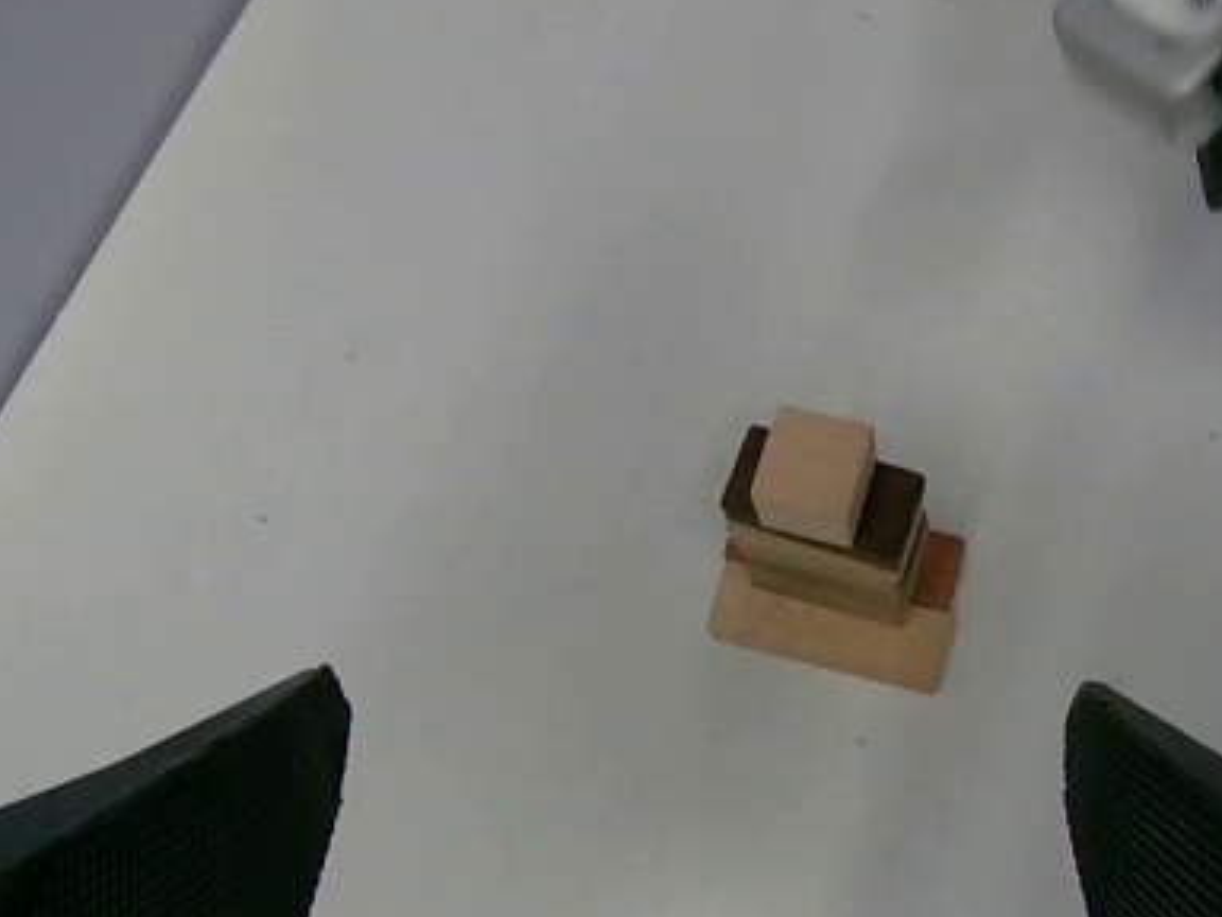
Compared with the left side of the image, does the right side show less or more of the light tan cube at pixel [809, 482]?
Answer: more
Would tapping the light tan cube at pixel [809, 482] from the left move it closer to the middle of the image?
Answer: no
